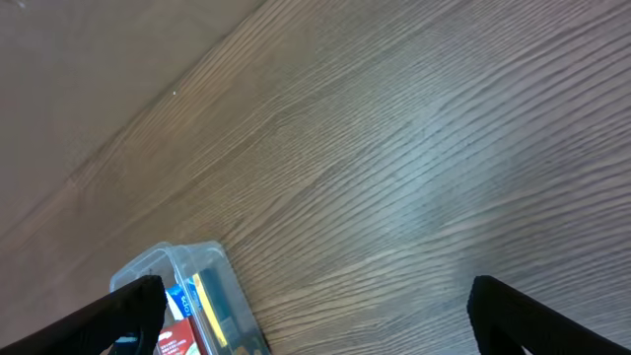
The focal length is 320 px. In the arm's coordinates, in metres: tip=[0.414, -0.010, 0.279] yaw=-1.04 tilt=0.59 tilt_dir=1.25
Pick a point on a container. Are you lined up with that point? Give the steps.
Container: at (195, 261)
Spot straight below the gripper: (417, 209)
Gap right in the picture ~ -0.290 m
Gap up in the picture ~ -0.083 m
Picture right, in the arm's axes = (cos(yaw), sin(yaw)) = (cos(-1.04), sin(-1.04)) = (0.506, -0.862)
Picture up, in the arm's axes = (-sin(yaw), cos(yaw)) = (0.862, 0.506)
Move = gap right * picture right + gap up * picture up = -0.290 * (0.506, -0.862) + (-0.083) * (0.862, 0.506) = (-0.218, 0.208) m
Goal = tip + move = (0.414, -0.010) + (-0.218, 0.208) = (0.196, 0.198) m
Length of the move = sqrt((-0.218)**2 + 0.208**2) = 0.301 m
Lined up (within 0.02 m)? 0.301 >= 0.02, so no
